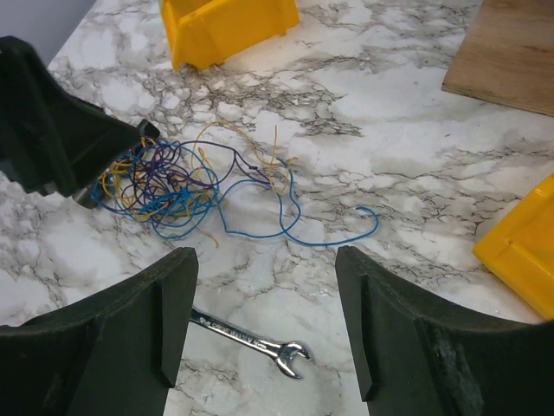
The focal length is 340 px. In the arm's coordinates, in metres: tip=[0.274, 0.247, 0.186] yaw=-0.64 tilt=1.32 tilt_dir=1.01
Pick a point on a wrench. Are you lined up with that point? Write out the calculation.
Wrench: pixel (281, 353)
Going straight down, the gripper lands at: (327, 310)
Error right in the picture ≈ -0.041 m
Error up in the picture ≈ -0.034 m
Picture right, in the arm's axes = (cos(yaw), sin(yaw)) = (cos(-0.64), sin(-0.64)) = (0.802, -0.597)
Picture up, in the arm's axes = (-sin(yaw), cos(yaw)) = (0.597, 0.802)
Move = error right × picture right + error up × picture up = -0.041 × (0.802, -0.597) + (-0.034) × (0.597, 0.802) = (-0.053, -0.003) m
Goal = tip + move = (0.274, 0.247) + (-0.053, -0.003) = (0.221, 0.244) m
Distance to move = √((-0.053)² + (-0.003)²) = 0.053 m
Lined up (within 0.02 m)? 0.053 ≥ 0.02, so no
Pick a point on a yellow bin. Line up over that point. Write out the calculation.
Yellow bin: pixel (209, 30)
Going straight down, the gripper lands at: (327, 310)
Error right in the picture ≈ -0.105 m
Error up in the picture ≈ 0.311 m
Picture right, in the arm's axes = (cos(yaw), sin(yaw)) = (cos(-0.64), sin(-0.64)) = (0.802, -0.597)
Picture up, in the arm's axes = (-sin(yaw), cos(yaw)) = (0.597, 0.802)
Move = error right × picture right + error up × picture up = -0.105 × (0.802, -0.597) + 0.311 × (0.597, 0.802) = (0.101, 0.312) m
Goal = tip + move = (0.274, 0.247) + (0.101, 0.312) = (0.375, 0.559) m
Distance to move = √(0.101² + 0.312²) = 0.328 m
Lined up already (within 0.02 m)? 0.328 ≥ 0.02, so no
